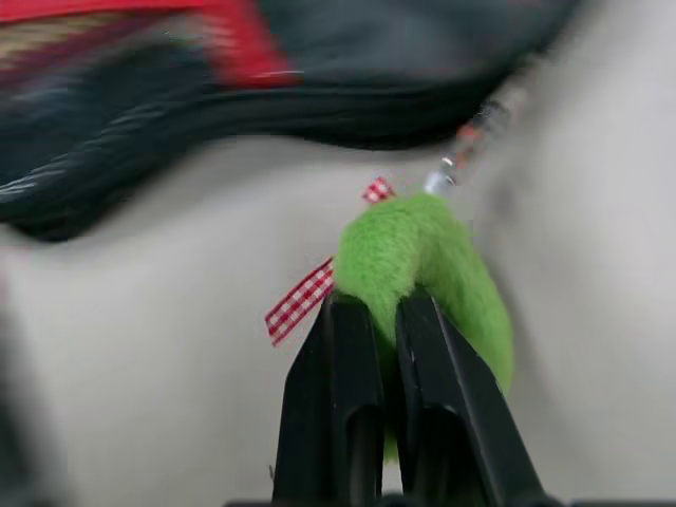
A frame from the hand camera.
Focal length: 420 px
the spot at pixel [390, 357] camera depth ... 75 mm.
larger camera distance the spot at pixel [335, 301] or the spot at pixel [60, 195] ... The spot at pixel [60, 195].
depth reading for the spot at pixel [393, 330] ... 76 mm.
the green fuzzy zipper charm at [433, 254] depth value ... 93 mm.
